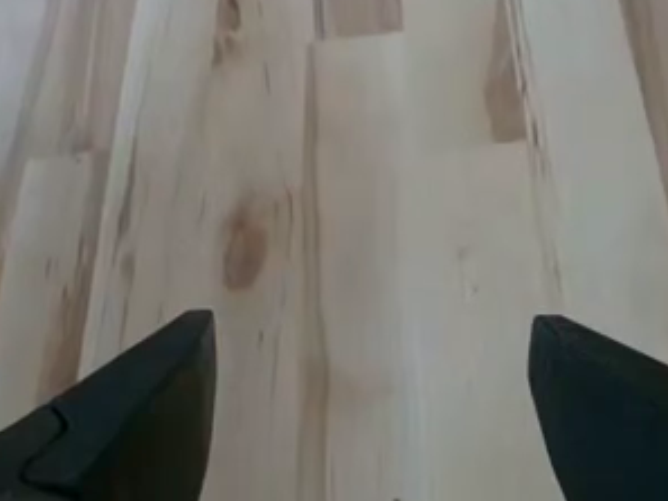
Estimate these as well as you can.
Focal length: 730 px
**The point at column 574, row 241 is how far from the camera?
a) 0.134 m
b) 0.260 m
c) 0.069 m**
b

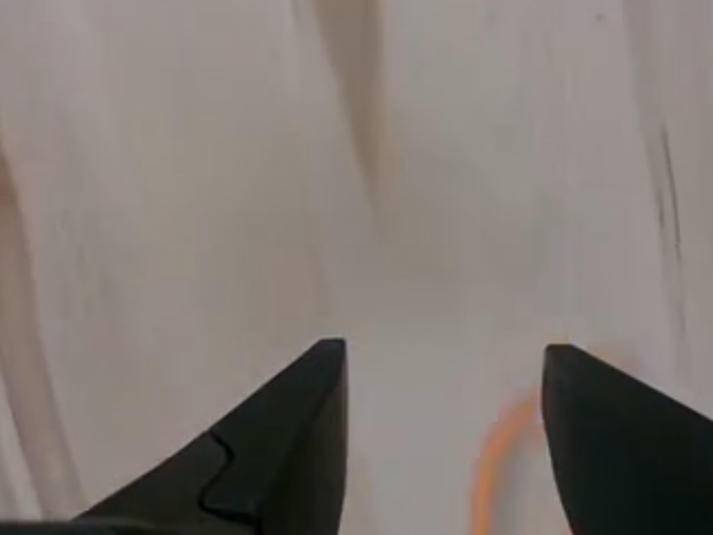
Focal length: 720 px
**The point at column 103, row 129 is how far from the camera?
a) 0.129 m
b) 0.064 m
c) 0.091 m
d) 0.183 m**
d

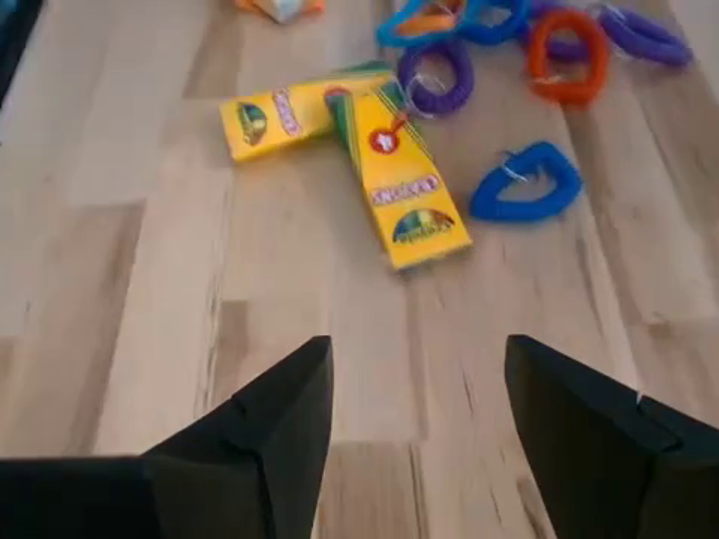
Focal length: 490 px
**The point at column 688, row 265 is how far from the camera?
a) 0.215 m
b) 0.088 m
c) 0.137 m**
a

